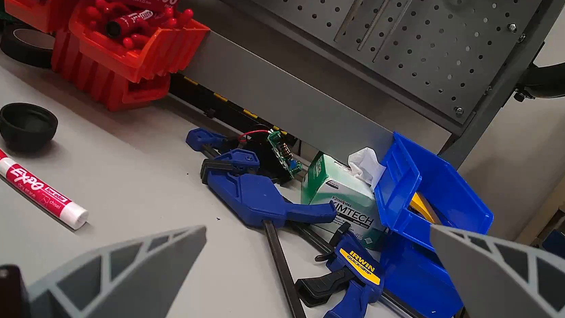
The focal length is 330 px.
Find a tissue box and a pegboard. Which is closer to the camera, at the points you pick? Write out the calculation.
Tissue box: at (329, 180), depth ≈ 44.7 cm
Pegboard: at (453, 42), depth ≈ 49.4 cm
Comparison: 44.7 < 49.4
Answer: tissue box
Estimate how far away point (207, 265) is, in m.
0.299
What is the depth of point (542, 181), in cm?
67.4
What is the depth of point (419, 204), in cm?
46.4
